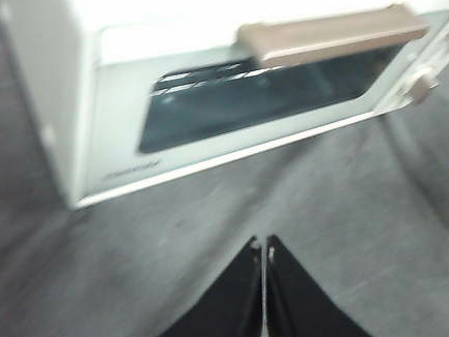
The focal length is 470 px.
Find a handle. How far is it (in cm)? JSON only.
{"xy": [303, 41], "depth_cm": 25.8}
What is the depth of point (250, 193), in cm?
42.4
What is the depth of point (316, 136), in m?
0.492
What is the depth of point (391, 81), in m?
0.452
